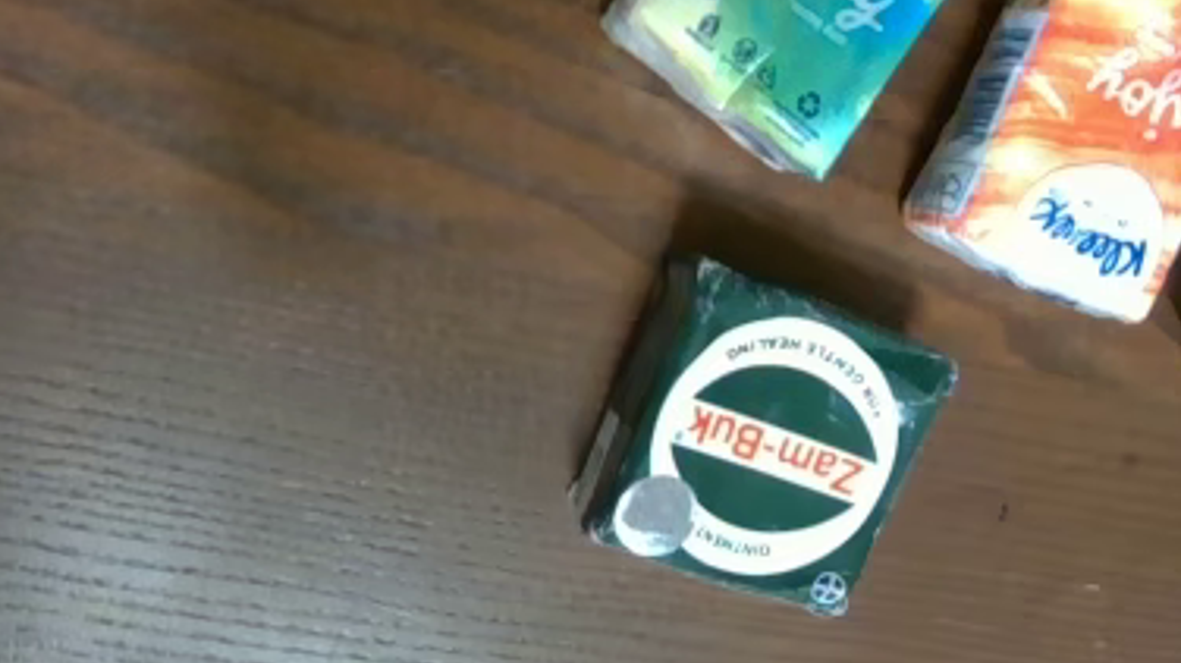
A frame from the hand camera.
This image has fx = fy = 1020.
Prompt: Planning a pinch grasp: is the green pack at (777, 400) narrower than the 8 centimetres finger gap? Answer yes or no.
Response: Yes.

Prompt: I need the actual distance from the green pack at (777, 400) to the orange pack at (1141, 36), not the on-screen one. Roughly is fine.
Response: 10 centimetres.

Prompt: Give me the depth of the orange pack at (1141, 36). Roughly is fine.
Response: 20 centimetres.

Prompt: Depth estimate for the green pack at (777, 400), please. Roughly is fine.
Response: 21 centimetres.

